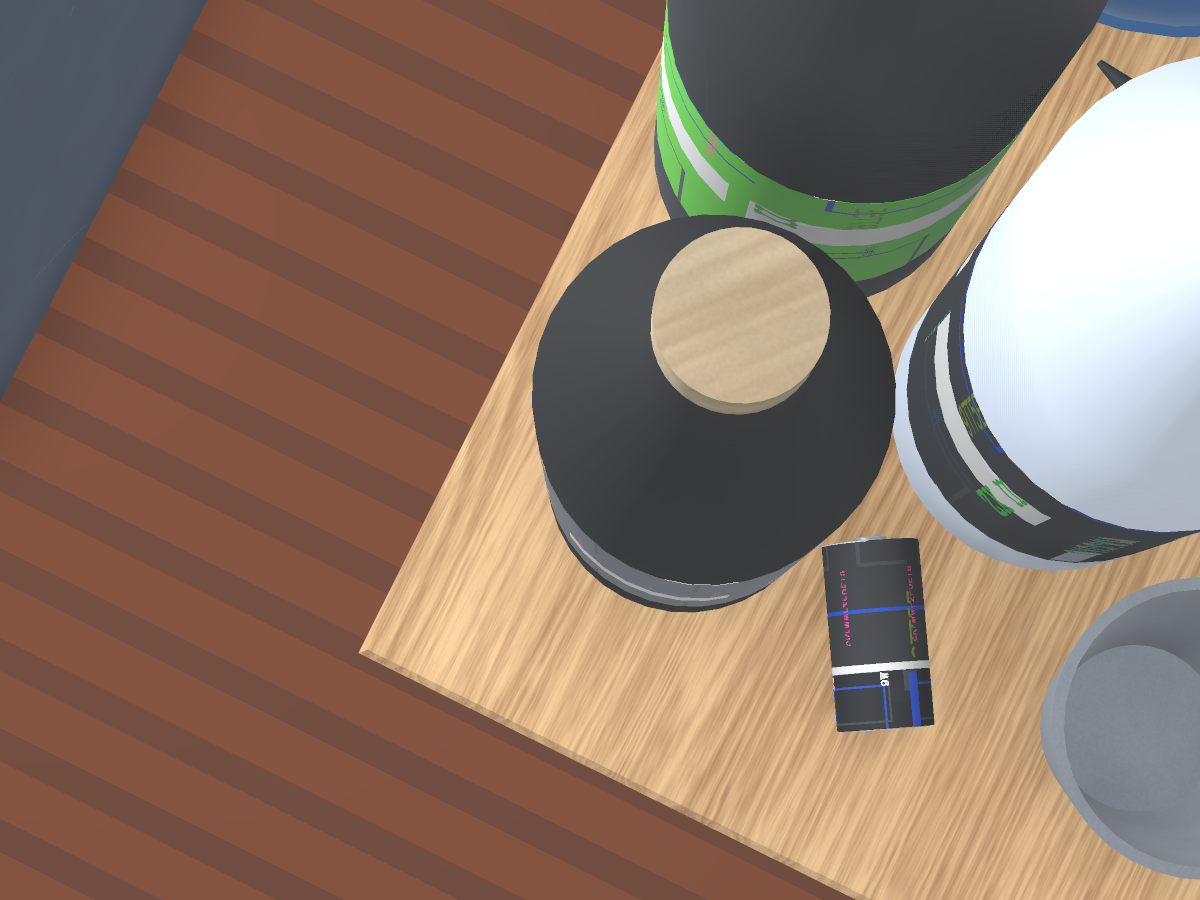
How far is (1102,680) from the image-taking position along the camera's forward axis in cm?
77.2

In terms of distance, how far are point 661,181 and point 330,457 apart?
2.321 ft

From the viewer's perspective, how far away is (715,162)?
65.8 cm

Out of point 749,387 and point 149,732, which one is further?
point 149,732

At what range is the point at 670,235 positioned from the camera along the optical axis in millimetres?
587

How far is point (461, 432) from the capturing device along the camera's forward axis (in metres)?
1.460

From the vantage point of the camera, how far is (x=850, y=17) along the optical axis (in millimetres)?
531

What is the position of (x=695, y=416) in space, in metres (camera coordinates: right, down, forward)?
(0.017, -0.006, 0.516)

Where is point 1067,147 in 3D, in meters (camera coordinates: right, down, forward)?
(0.090, -0.058, 0.550)

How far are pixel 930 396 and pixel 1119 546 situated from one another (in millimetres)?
59

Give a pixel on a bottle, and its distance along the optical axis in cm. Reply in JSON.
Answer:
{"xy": [709, 409], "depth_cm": 49.7}

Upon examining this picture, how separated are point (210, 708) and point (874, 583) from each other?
2.461ft

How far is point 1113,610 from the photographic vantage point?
68.9 cm

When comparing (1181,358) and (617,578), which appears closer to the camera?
(1181,358)

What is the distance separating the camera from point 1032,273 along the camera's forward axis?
1.793ft

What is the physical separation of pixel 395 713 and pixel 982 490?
795 millimetres

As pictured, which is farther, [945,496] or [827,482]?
[945,496]

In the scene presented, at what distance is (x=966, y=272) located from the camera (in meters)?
0.645
